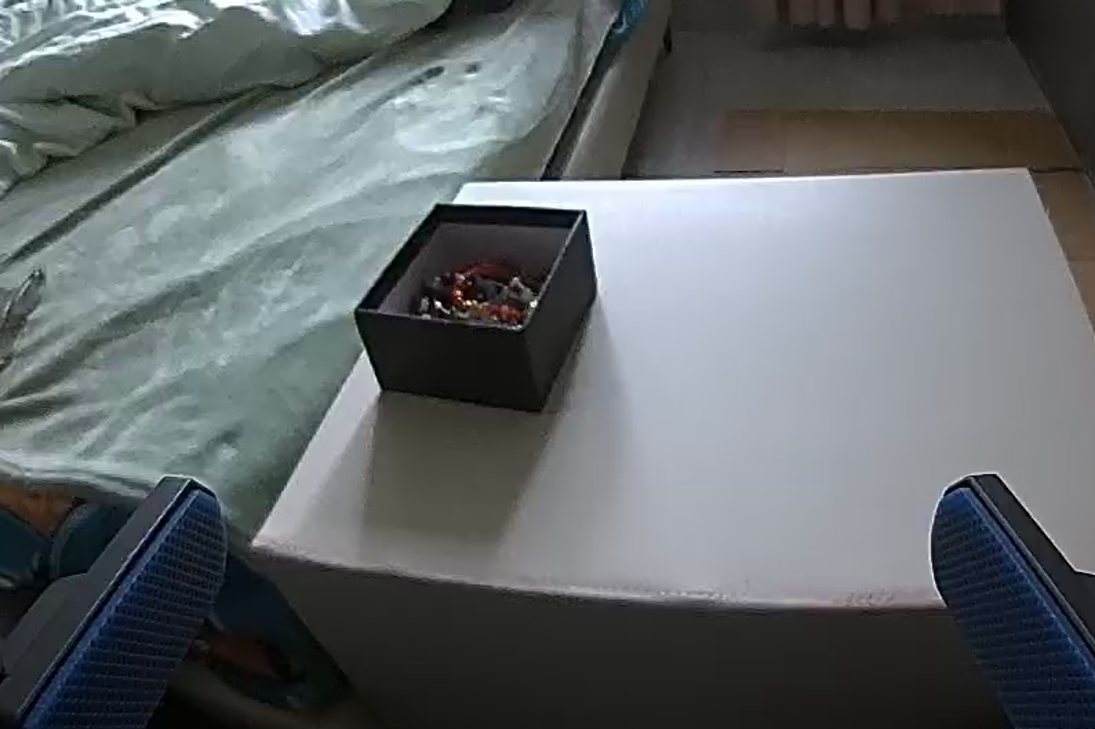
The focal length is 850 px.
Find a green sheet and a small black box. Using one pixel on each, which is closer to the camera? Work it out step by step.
Green sheet: at (206, 248), depth ≈ 65.6 cm
Small black box: at (466, 361), depth ≈ 44.6 cm
Compare the depths: 44.6 < 65.6
Closer to the camera: small black box
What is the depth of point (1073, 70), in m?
1.344
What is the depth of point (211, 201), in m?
0.731
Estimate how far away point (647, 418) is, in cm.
43.7
